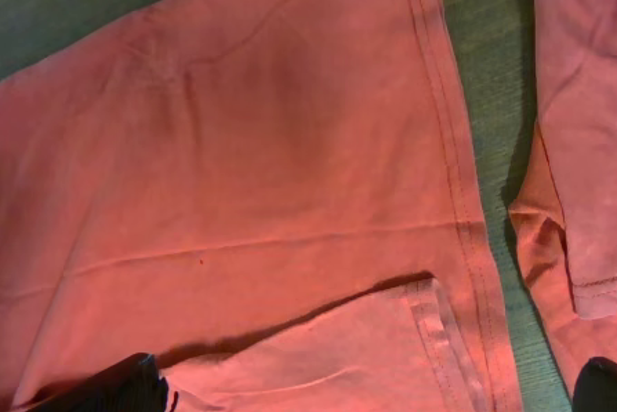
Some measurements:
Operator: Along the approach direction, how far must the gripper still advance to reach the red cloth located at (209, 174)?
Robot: 17.7 centimetres
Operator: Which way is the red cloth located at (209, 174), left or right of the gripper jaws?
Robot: Left
